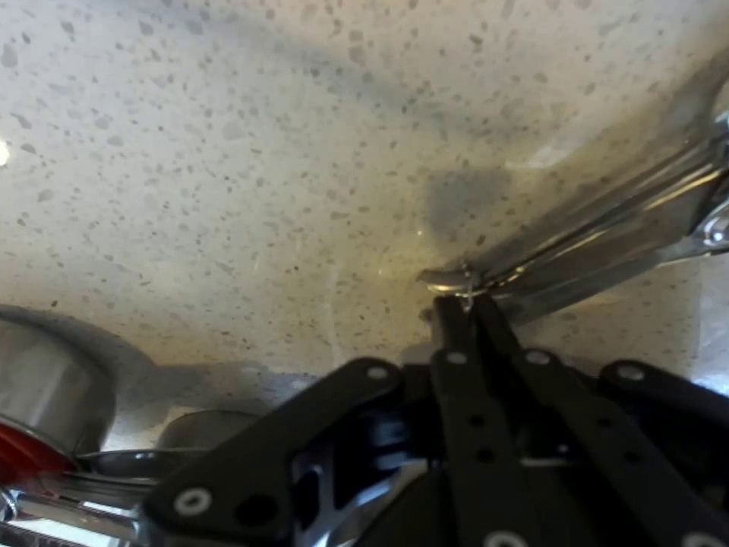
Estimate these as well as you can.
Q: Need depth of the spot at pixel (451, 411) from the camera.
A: 10.0 centimetres.
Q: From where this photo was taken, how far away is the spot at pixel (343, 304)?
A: 20.4 centimetres from the camera.
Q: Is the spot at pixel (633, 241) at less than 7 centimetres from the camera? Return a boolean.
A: False
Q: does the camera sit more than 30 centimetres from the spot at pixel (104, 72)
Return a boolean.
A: False
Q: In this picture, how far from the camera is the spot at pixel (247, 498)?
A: Depth: 8.5 centimetres.
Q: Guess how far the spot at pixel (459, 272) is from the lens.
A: Approximately 19.1 centimetres.
